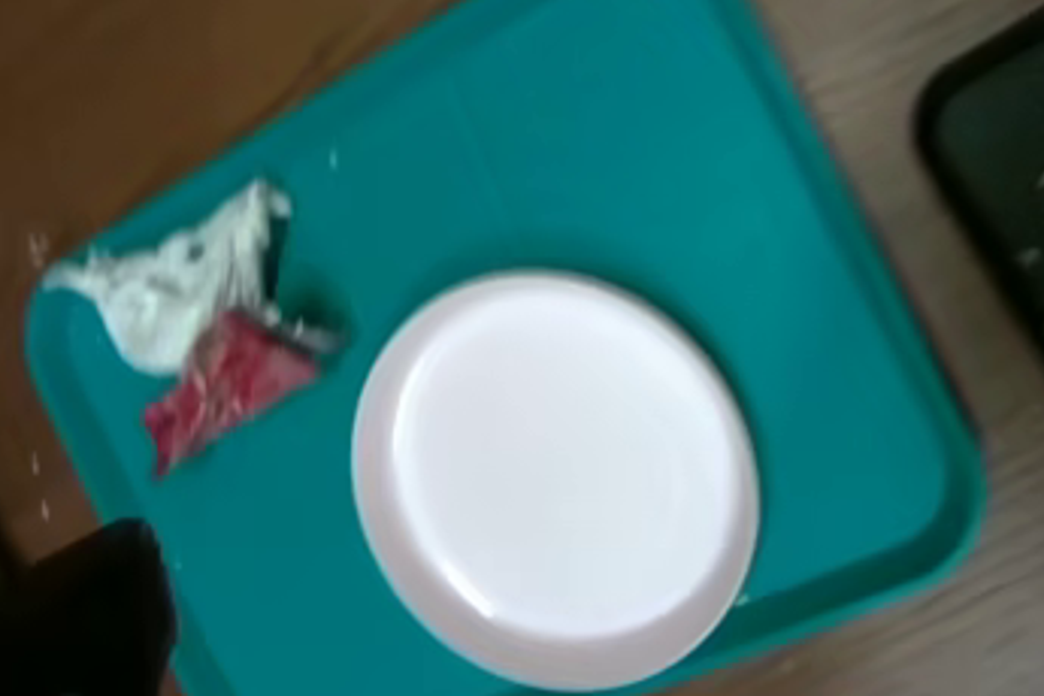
Prompt: Edge to edge, how wide is the plate @ (558, 497)? (in centimetres)
Response: I'd put it at 18.9 cm.

Prompt: What is the depth value of the plate @ (558, 497)? (in centimetres)
Response: Close to 44.8 cm.

